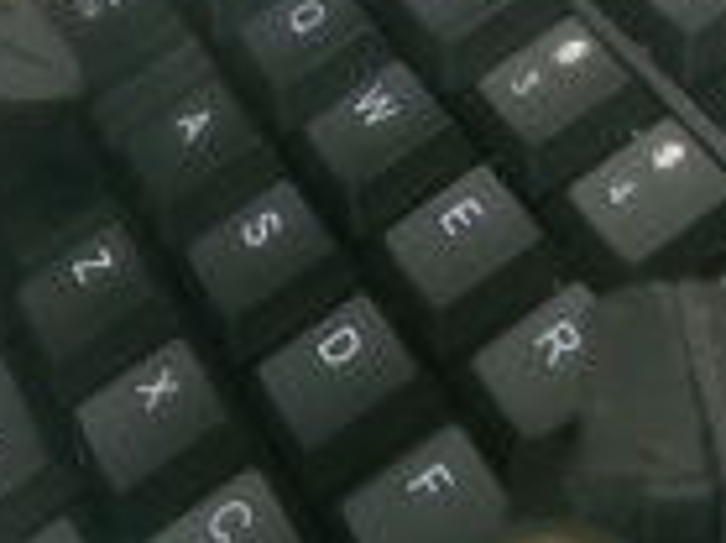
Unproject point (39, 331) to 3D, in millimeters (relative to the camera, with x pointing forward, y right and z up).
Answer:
(137, -36, -7)

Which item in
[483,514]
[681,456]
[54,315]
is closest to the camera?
[681,456]

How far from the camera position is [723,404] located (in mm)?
76

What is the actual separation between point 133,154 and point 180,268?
1.7cm

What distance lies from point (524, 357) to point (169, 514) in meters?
0.040

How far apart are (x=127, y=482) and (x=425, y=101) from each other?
0.053 meters

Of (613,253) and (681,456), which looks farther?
(613,253)

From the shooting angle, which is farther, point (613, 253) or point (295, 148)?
point (295, 148)

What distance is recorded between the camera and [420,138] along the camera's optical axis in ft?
0.426

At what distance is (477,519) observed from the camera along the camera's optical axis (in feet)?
0.348

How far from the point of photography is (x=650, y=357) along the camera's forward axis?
8.3 centimetres

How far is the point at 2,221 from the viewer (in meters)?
0.147

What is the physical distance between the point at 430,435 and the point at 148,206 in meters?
0.048

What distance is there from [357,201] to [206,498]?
0.118 ft

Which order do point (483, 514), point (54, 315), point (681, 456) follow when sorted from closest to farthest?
point (681, 456), point (483, 514), point (54, 315)

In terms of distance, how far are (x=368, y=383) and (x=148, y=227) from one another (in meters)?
0.039

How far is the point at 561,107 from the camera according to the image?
0.408 feet

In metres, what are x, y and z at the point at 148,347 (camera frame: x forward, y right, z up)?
(0.131, -0.023, -0.008)

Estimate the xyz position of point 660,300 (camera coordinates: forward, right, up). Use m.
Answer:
(0.095, 0.026, -0.002)

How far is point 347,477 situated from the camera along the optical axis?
0.115 meters

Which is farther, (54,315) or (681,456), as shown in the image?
(54,315)

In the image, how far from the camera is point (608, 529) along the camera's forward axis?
70mm

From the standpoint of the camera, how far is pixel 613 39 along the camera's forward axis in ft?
0.421
